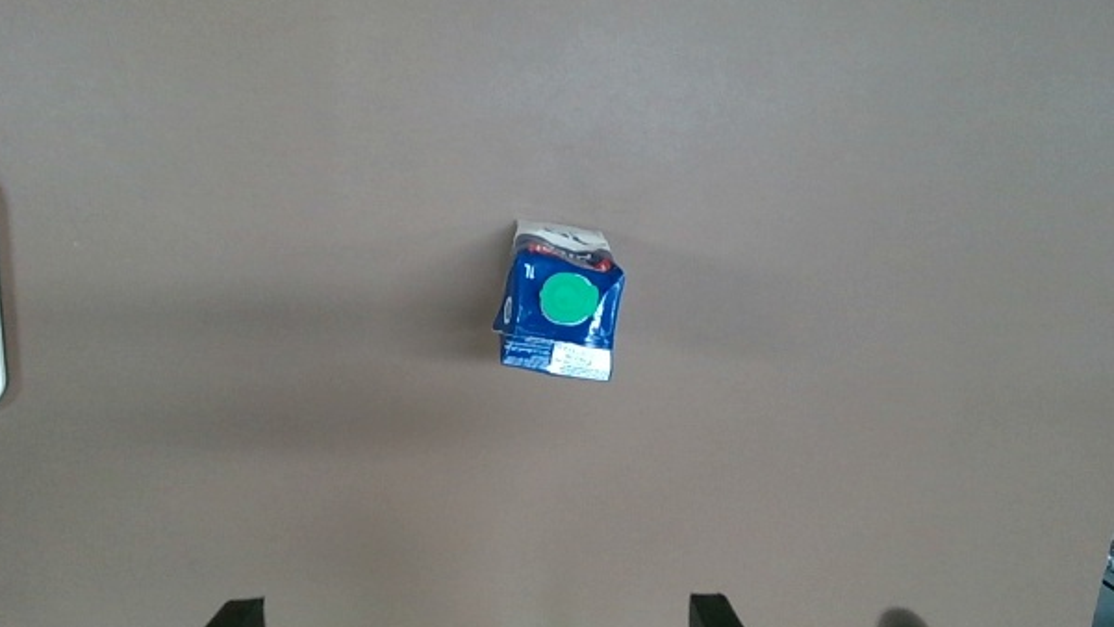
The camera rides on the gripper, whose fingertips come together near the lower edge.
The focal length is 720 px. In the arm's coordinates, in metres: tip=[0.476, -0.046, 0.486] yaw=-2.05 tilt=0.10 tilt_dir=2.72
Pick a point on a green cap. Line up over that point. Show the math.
Green cap: pixel (568, 295)
Spot straight below the gripper: (500, 336)
Gap right in the image: about 0.042 m
Gap up in the image: about 0.027 m
Image right, in the arm's axes = (cos(yaw), sin(yaw)) = (cos(-2.05), sin(-2.05)) = (-0.461, -0.887)
Image up, in the arm's axes = (-sin(yaw), cos(yaw)) = (0.887, -0.461)
Move = gap right * image right + gap up * image up = 0.042 * (-0.461, -0.887) + 0.027 * (0.887, -0.461) = (0.005, -0.050) m
New position = tip + move = (0.476, -0.046) + (0.005, -0.050) = (0.481, -0.096) m
Length of the move = sqrt(0.005^2 + (-0.050)^2) = 0.050 m
Already lined up (within 0.02 m)? 0.050 >= 0.02, so no
